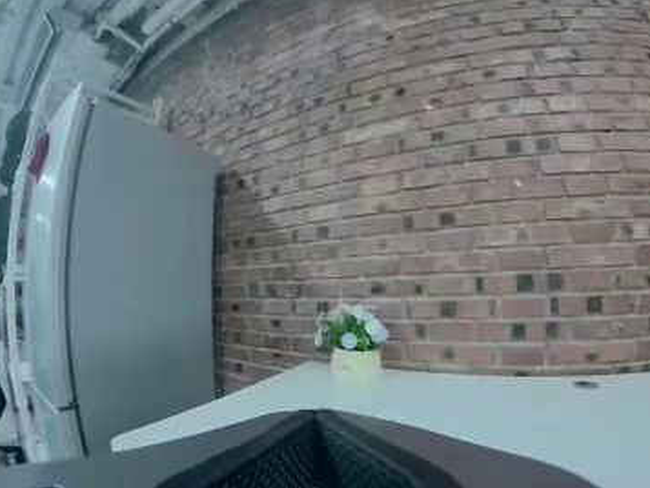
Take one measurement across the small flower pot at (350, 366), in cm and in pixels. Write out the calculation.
True span: about 11.2 cm
Edges: (331, 365), (379, 367)
Apparent span = sqrt((379 - 331)^2 + (367 - 365)^2) = 48 px
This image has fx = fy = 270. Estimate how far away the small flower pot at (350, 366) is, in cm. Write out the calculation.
Distance from the camera = focal length * true span / apparent span = 270 * 11.2 / 48 = 63.0 cm
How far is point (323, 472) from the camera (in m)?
0.092
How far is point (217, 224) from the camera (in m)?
1.017
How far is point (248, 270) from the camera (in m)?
0.944
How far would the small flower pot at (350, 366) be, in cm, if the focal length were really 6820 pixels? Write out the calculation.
Distance from the camera = focal length * true span / apparent span = 6820 * 11.2 / 48 = 1591.3 cm
